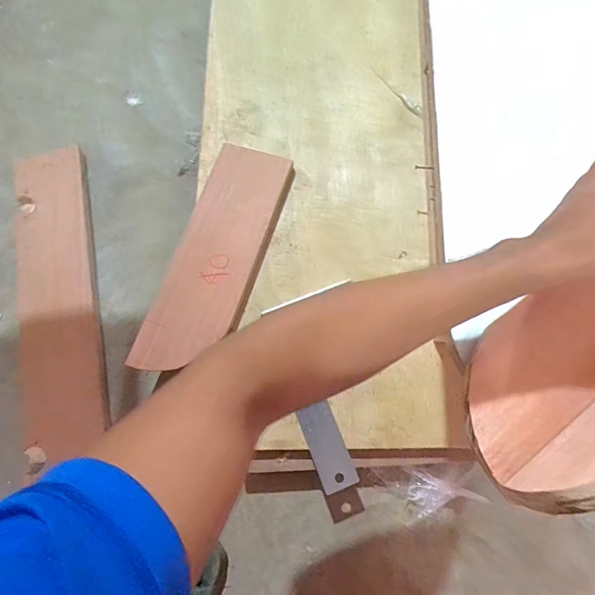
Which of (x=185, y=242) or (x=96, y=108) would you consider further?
(x=96, y=108)

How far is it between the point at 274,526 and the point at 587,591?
40.7 centimetres

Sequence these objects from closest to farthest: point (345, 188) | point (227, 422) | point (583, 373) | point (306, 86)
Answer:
point (227, 422), point (583, 373), point (345, 188), point (306, 86)

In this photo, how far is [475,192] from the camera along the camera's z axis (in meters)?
0.411

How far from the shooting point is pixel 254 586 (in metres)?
0.507

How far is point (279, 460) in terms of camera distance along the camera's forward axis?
0.521 m

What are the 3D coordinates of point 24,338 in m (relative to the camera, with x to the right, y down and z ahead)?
(-0.417, 0.063, 0.616)

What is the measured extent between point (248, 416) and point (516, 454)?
0.221m

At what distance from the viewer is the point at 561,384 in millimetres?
322

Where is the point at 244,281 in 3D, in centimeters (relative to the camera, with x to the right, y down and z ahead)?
(-7.3, -2.3, 55.9)

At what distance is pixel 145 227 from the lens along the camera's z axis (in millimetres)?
675

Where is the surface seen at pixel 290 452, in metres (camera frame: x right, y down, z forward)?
(-0.009, 0.201, 0.515)

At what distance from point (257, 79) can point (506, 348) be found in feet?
1.973

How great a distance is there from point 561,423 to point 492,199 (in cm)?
22.4

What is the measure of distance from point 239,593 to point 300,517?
0.117 metres

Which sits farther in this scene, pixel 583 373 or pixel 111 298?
pixel 111 298

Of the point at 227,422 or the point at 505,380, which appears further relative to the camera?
the point at 505,380

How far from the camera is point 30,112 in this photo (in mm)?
784

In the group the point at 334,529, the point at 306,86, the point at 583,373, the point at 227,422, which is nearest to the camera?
the point at 227,422

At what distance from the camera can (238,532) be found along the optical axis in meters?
0.532

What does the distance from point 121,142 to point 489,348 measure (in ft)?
2.229

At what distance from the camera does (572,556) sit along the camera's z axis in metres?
0.517

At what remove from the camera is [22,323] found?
0.617 metres
